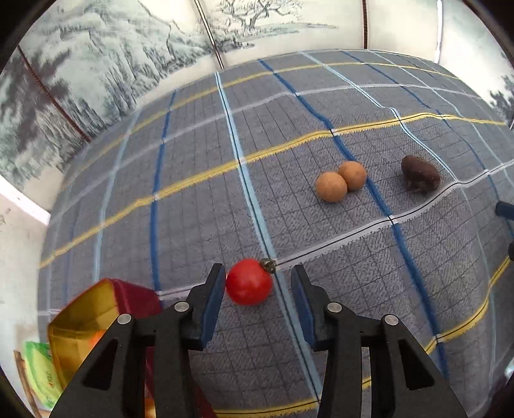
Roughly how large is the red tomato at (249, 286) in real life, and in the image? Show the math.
Actual size ≈ 3.0 cm
Endpoints: (233, 266), (262, 301)
Size in pixels = sqrt((262 - 233)^2 + (301 - 266)^2) = 45 px
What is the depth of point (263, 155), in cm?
19.4
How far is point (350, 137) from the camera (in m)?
0.183
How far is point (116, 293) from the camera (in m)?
0.103
